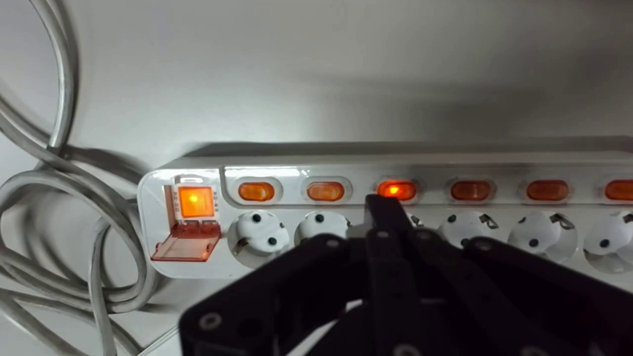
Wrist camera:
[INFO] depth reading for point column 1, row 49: 24.6cm
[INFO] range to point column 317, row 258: 11.1cm
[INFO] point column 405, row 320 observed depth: 7.8cm
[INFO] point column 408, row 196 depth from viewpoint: 21.4cm
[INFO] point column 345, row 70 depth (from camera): 23.4cm
